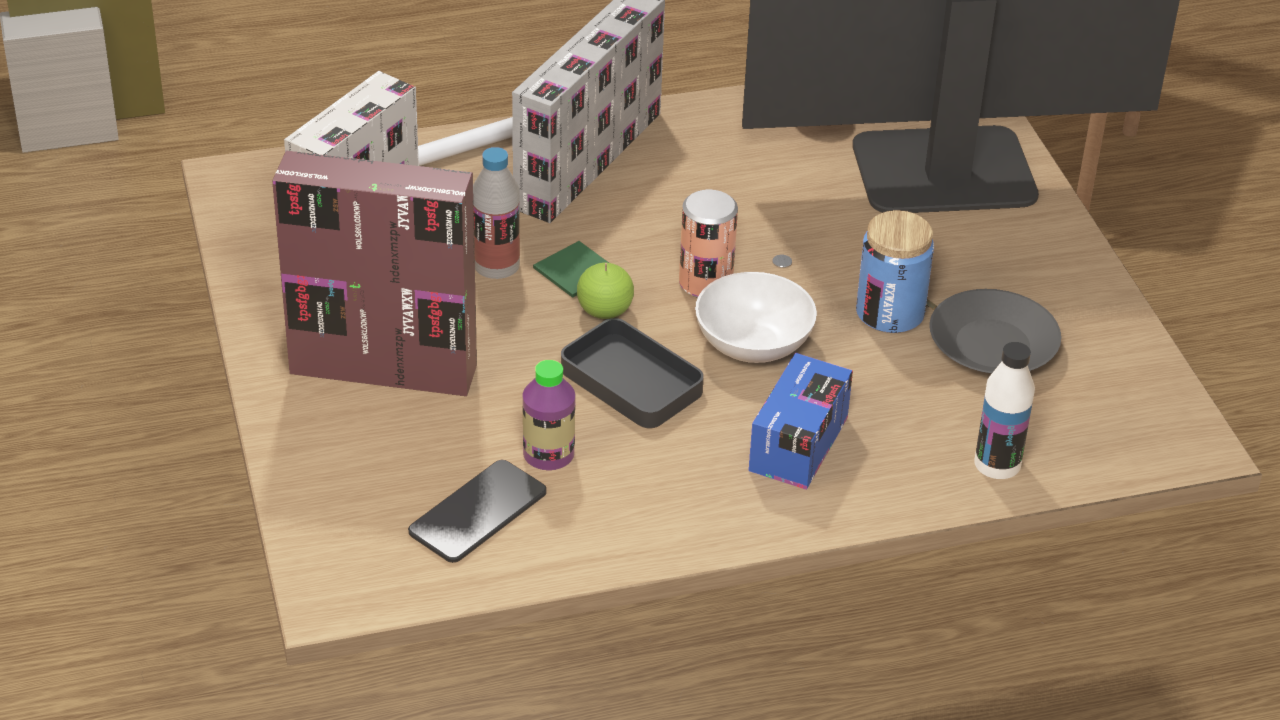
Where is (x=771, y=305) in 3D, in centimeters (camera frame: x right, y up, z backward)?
(15.8, 6.5, -291.5)

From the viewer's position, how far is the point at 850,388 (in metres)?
2.760

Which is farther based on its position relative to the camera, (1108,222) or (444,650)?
(1108,222)

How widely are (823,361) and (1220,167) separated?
7.132 ft

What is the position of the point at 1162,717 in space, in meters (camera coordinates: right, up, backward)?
(0.782, -0.535, -3.641)

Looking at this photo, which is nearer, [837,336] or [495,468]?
[495,468]

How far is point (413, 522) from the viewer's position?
263.6 cm

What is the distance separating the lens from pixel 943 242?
3044 mm

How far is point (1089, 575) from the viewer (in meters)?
3.859

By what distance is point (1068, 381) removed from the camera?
112.27 inches

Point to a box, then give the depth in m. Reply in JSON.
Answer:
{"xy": [587, 105], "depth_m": 3.023}

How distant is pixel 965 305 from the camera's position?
2.928 metres

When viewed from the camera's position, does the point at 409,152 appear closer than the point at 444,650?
Yes

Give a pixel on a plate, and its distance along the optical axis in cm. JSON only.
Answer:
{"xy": [992, 325], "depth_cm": 291.8}

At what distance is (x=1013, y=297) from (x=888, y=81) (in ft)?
1.072

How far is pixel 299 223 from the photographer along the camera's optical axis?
267.2 centimetres

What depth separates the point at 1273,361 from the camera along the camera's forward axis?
4264 millimetres

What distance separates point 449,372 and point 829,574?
1.227 meters

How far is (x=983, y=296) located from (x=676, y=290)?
371mm
